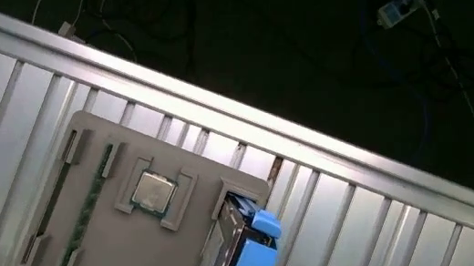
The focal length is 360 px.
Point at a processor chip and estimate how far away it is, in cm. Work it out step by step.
Position in the image: (155, 189)
Opposite edges: (146, 209), (161, 176)
Apparent size = sqrt((161 - 146)^2 + (209 - 176)^2) = 36 px
Actual size ≈ 3.5 cm
Distance from the camera = focal length * actual size / apparent size = 360 * 3.5 / 36 = 35.0 cm
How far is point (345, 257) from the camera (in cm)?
36.7
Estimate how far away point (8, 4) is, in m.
1.21
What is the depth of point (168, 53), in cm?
119.8
